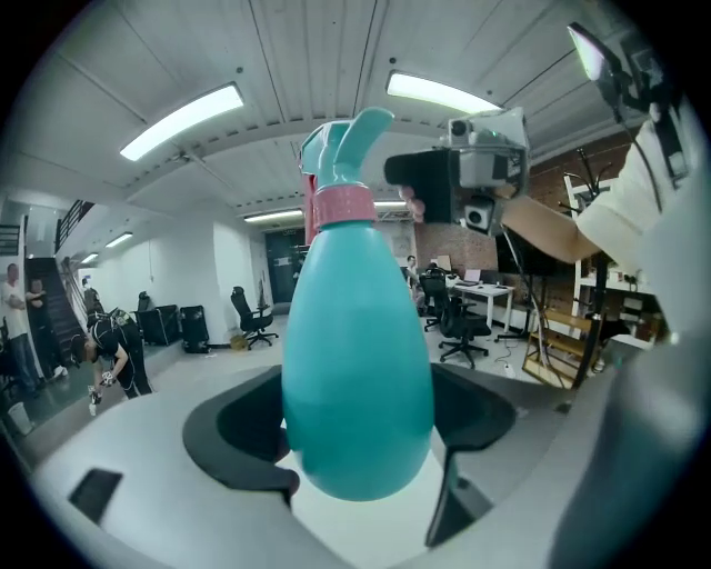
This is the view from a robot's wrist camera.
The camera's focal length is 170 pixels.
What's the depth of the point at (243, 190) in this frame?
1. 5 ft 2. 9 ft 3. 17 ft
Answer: 2
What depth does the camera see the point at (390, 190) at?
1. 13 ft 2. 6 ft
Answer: 1
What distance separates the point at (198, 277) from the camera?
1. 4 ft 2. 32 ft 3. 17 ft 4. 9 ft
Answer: 4
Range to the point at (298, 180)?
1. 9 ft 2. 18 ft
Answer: 1
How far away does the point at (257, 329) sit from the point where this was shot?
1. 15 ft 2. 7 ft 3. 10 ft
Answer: 3
